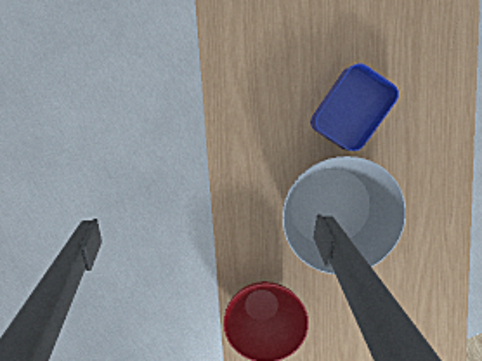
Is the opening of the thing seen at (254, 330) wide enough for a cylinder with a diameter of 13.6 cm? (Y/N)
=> N.
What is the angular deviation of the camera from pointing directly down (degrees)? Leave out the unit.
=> 9
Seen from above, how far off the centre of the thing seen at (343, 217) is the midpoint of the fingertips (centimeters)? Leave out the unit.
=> 13.7
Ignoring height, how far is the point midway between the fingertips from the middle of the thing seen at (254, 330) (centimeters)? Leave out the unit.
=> 17.5
